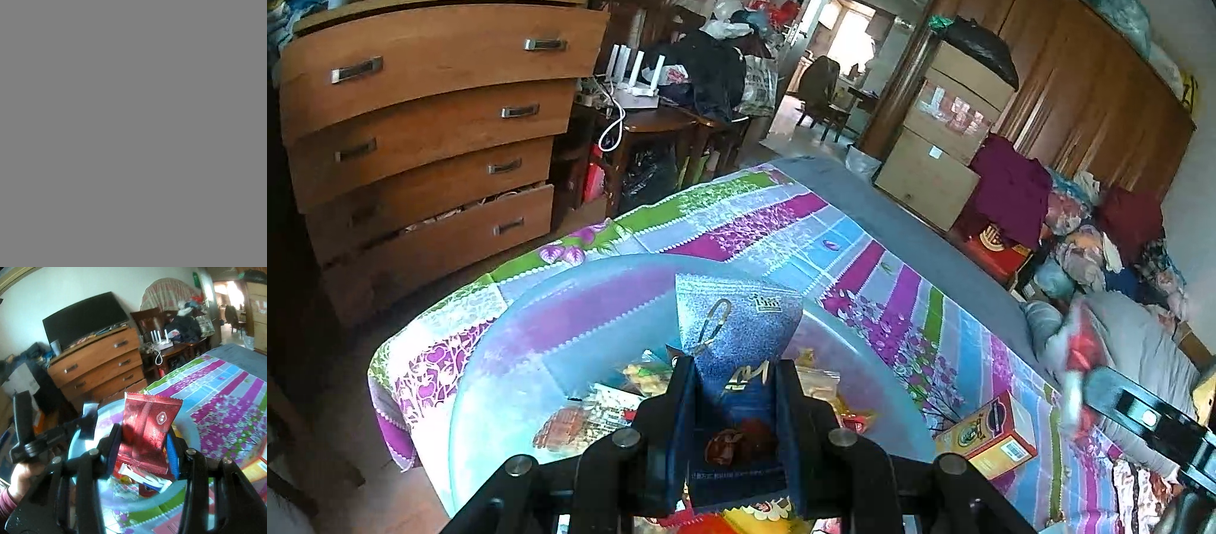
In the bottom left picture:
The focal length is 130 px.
Of the red snack packet at [148, 429] and the spot at [38, 445], the one in front from the camera's view is the red snack packet at [148, 429].
The distance separating the red snack packet at [148, 429] and the spot at [38, 445] is roughly 157 mm.
The depth of the spot at [197, 305] is 1318 mm.
In this image, the depth of the spot at [112, 454] is roughly 81 mm.
The distance between the lens and the spot at [113, 350] is 952 mm.
In this photo, of the spot at [233, 447] and the spot at [170, 448], the more distant one is the spot at [233, 447].
Along the camera's viewing axis, the spot at [149, 341] is 1425 mm out.
